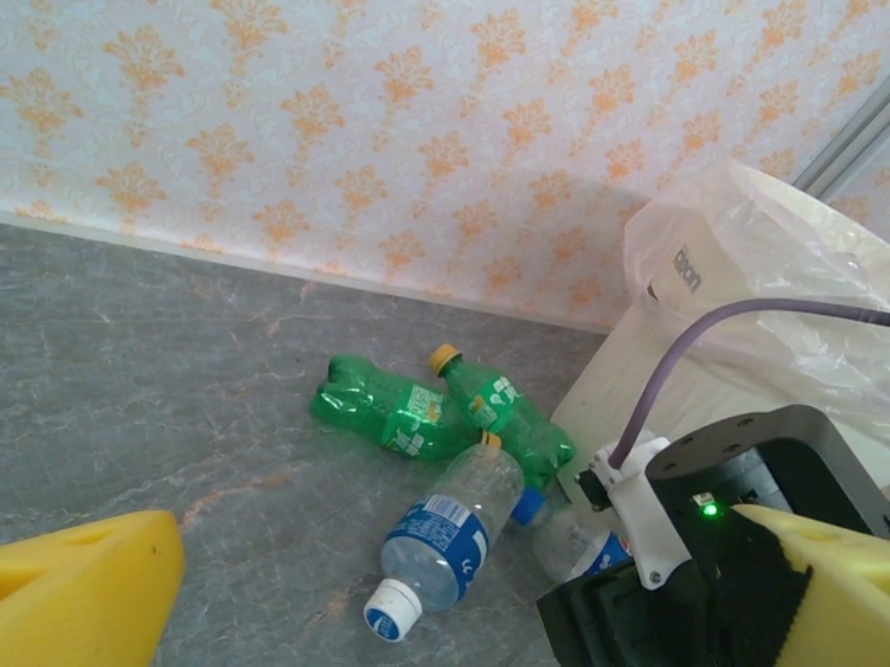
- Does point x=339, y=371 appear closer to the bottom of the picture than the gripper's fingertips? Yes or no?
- No.
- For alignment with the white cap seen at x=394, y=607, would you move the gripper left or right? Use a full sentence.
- Relative to my fingers, the white cap seen at x=394, y=607 is on my left.
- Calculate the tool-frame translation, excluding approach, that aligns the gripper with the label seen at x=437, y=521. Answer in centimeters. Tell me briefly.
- It's 0.5 cm left and 19.9 cm down.
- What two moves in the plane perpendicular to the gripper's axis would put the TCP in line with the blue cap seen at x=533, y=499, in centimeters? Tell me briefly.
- Go 7.2 cm right and 24.5 cm down.
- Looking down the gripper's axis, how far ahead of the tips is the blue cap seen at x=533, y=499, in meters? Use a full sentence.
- In the pointing direction, the distance still to close between the jaws and the blue cap seen at x=533, y=499 is 0.276 m.
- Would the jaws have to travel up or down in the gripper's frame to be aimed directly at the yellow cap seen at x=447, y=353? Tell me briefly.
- It's down in the gripper's frame.
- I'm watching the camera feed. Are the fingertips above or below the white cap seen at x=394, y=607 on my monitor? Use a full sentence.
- The fingertips appear above the white cap seen at x=394, y=607 in the photo.
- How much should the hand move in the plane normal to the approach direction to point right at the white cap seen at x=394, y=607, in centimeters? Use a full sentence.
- It's 3.0 cm left and 21.8 cm down in the gripper's frame.
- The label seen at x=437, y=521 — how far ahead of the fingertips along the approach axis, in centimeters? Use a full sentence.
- Projected onto the approach axis, the distance from the fingertips to the label seen at x=437, y=521 comes to 20.5 cm.
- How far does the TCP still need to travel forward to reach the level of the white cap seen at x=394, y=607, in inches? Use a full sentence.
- The forward offset of the white cap seen at x=394, y=607 from the gripper's fingertips along the approach axis is 6.0 in.
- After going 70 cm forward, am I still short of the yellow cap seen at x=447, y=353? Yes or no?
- no
